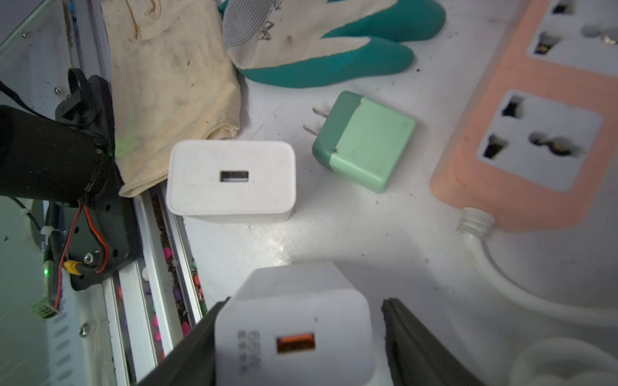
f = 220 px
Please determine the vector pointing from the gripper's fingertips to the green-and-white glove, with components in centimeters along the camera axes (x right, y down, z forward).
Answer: [1.0, -13.7, 4.3]
